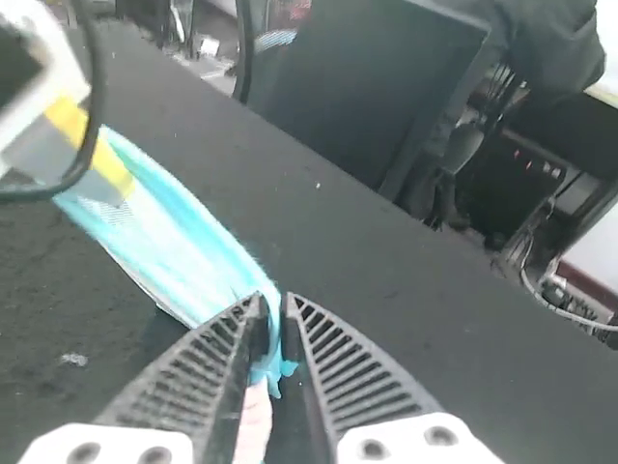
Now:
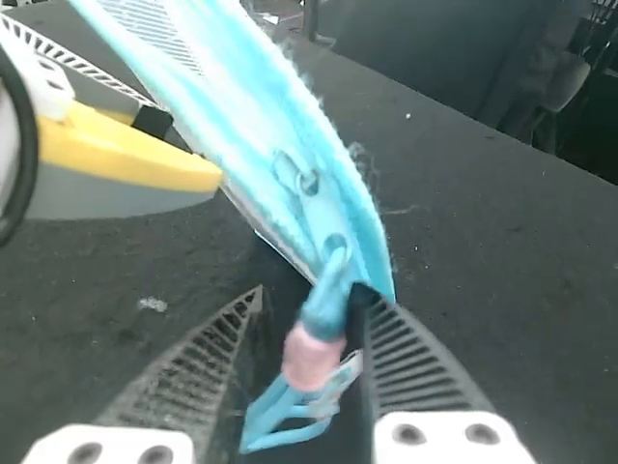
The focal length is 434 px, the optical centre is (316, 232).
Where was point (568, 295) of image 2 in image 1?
[425, 353]
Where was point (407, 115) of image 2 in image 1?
[317, 185]
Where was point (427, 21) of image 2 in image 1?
[346, 90]
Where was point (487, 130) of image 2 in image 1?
[382, 202]
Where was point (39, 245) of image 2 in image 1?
out of view
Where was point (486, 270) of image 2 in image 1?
[364, 330]
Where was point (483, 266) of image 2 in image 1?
[362, 326]
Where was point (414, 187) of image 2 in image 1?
[316, 253]
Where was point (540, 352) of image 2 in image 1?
hidden
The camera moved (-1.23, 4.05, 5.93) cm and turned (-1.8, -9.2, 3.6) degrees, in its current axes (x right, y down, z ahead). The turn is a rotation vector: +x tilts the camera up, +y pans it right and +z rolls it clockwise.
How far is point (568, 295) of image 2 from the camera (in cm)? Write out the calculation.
Same point in image 1: (425, 353)
Lens distortion: small
Without the rotation = (425, 353) rotated by (1.8, 9.2, -3.6) degrees = (509, 335)
Disparity in x = 509 - 568 = -59 px
Pixels from centre = 509 - 316 = 193 px
Depth = (focal length · move right - pixels from centre · move ahead) / disparity = (434 · (-1.23) - 193 · 5.93) / (-59) = (-533.82 - 1144.49) / (-59) = -1678.31 / (-59) = 28.4 cm
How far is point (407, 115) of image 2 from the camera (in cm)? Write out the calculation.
Same point in image 1: (317, 185)
Lens distortion: small
Without the rotation = (317, 185) rotated by (1.8, 9.2, -3.6) degrees = (384, 168)
Disparity in y = 168 - 115 = 53 px
Pixels from centre = 168 - 232 = -64 px
Depth = (focal length · move down - pixels from centre · move ahead) / disparity = (434 · 4.05 - (-64) · 5.93) / 53 = (1757.7 - (-379.52)) / 53 = 2137.22 / 53 = 40.3 cm
